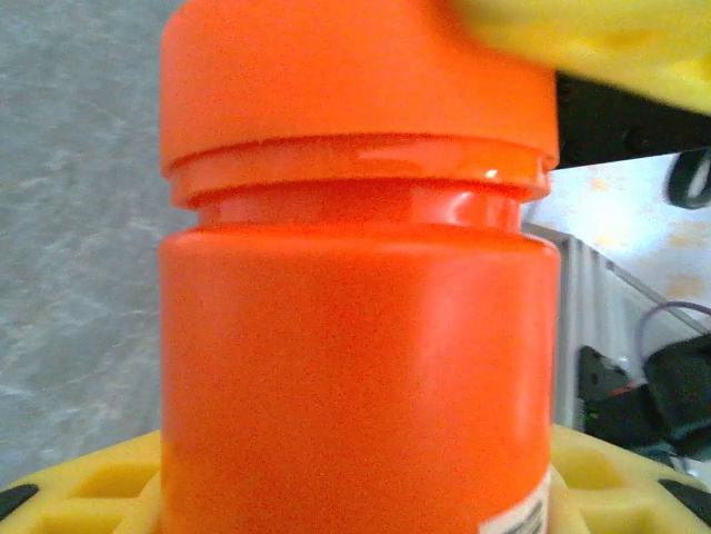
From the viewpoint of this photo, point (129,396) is 27.9 centimeters away.
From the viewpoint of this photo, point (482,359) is 4.9 centimeters away.
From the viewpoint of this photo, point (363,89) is 4.4 centimeters away.
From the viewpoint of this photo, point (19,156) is 34.0 centimeters away.
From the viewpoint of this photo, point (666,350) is 37.1 centimeters away.
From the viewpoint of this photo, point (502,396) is 5.0 centimeters away.
